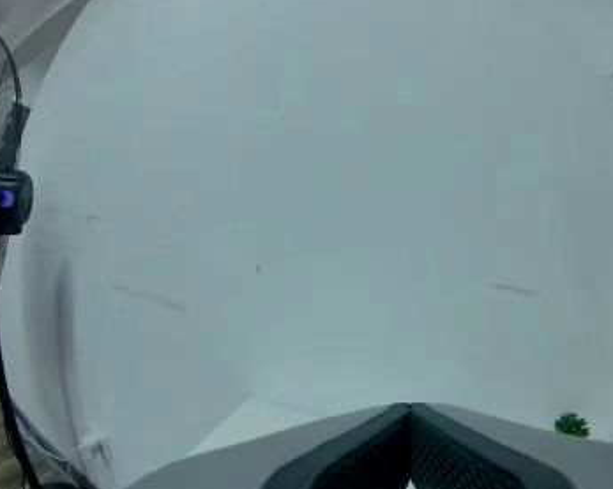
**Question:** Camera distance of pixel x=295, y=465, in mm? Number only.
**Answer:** 64

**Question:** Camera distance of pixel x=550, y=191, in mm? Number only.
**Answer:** 347

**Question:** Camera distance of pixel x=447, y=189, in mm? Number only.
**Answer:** 413

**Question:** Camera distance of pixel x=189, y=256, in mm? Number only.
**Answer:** 568

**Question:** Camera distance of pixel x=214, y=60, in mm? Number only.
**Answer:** 619

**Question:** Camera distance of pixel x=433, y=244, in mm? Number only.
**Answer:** 411

